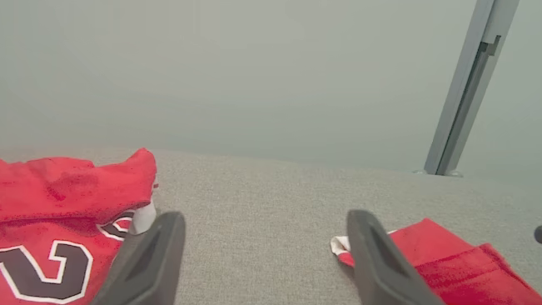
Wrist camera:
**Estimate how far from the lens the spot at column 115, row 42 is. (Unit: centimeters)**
67.6

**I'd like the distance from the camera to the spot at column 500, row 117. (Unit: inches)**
29.9

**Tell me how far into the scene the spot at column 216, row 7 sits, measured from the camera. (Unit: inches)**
26.0

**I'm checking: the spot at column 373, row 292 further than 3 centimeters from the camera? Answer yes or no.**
yes

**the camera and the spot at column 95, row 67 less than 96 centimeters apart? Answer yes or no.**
yes

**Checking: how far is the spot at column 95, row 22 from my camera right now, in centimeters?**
66.2

